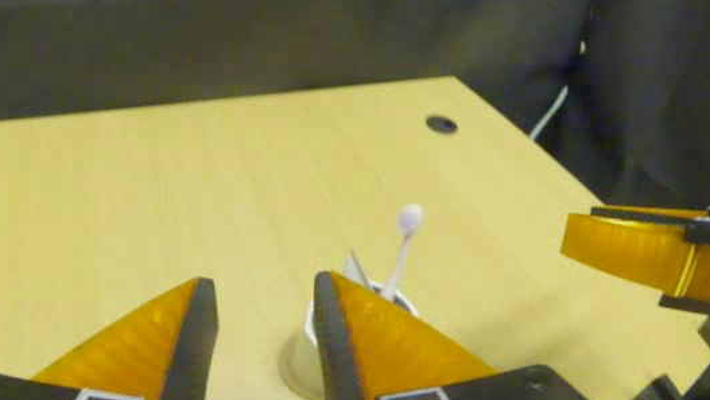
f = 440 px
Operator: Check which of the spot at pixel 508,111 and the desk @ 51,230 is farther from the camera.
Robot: the spot at pixel 508,111
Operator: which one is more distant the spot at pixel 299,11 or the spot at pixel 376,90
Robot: the spot at pixel 376,90
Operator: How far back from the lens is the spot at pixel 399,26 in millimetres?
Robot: 661 millimetres
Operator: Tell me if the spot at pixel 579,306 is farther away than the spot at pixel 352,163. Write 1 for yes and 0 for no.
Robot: 0
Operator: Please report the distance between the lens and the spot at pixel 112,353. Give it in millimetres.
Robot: 87 millimetres
